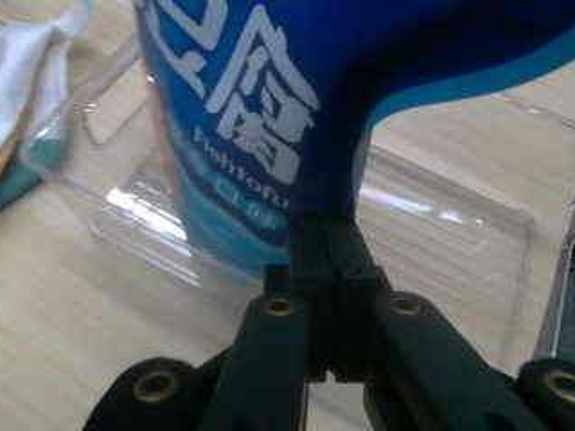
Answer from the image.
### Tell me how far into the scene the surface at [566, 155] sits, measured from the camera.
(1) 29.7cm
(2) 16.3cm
(1) 29.7cm

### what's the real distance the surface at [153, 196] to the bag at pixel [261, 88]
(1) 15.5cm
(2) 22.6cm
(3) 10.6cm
(1) 15.5cm

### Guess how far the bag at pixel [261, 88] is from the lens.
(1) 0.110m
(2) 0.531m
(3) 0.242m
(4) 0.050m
(1) 0.110m

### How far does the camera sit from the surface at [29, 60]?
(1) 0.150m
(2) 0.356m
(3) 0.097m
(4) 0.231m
(4) 0.231m

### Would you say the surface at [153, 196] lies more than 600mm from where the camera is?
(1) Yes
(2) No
(2) No

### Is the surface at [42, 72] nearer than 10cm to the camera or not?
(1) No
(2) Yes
(1) No

